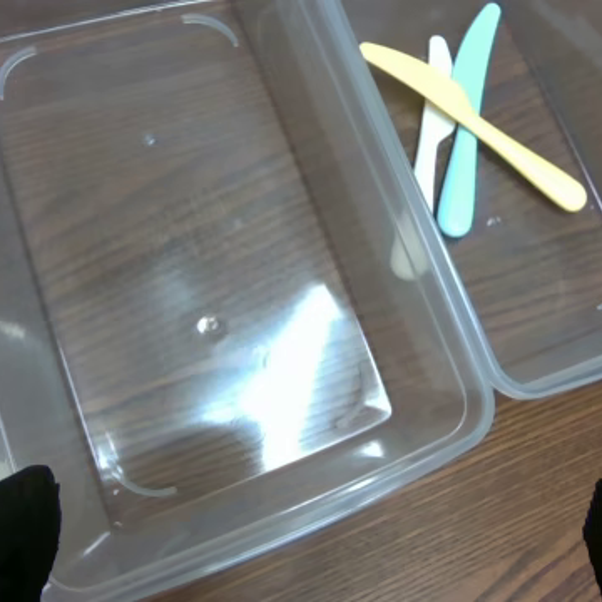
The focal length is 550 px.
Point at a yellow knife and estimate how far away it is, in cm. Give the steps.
Location: (397, 64)
Edge pixels: (374, 43), (585, 203)
Apparent size = √((585 - 374)² + (203 - 43)²) = 265 px
Actual size ≈ 16.9 cm
Depth = focal length × actual size / apparent size = 550 × 16.9 / 265 = 35.1 cm
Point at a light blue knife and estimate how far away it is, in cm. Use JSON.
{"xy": [475, 52], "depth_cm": 36.4}
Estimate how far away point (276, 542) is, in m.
0.190
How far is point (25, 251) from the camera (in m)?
0.296
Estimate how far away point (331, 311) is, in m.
0.317
